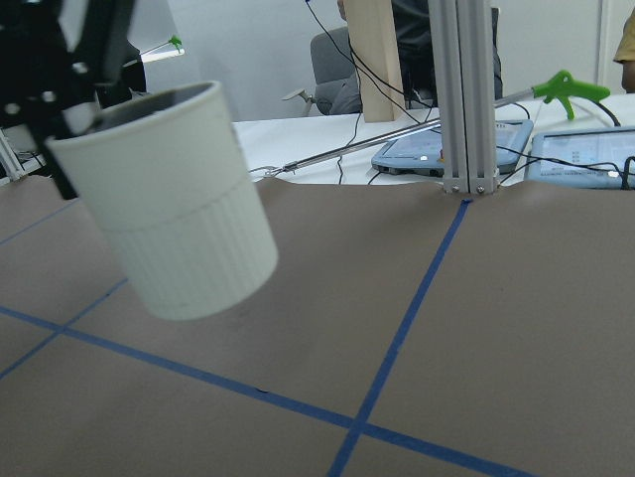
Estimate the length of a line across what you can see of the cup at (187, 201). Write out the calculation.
Actual size ~ 8.0 cm
Edges: (102, 231), (251, 179)
Size in the image = sqrt((251 - 102)**2 + (231 - 179)**2) = 158 px
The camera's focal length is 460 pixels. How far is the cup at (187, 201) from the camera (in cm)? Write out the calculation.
Depth = focal length * actual size / size in the image = 460 * 8.0 / 158 = 23.3 cm
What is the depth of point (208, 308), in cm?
24.9
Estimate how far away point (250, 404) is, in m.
0.389
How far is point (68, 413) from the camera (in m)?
0.427
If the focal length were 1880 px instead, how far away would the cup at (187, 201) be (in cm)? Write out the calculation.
Depth = focal length * actual size / size in the image = 1880 * 8.0 / 158 = 95.2 cm
